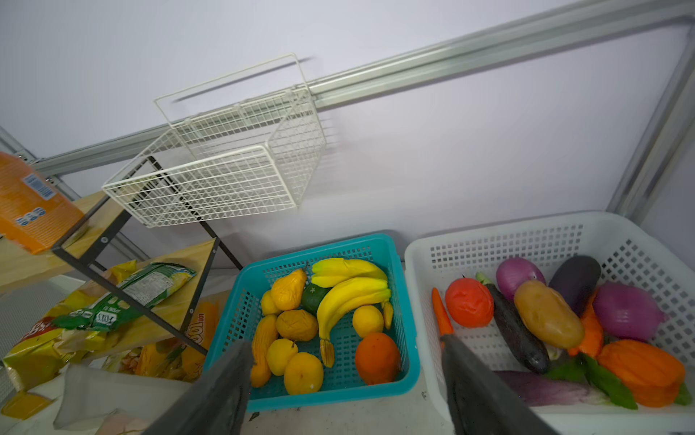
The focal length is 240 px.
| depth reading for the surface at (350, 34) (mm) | 312 |
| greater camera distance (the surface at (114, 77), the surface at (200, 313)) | surface at (200, 313) |
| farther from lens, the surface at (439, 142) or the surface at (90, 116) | surface at (90, 116) |
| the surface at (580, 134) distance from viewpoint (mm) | 349 |
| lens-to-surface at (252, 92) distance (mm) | 379 |
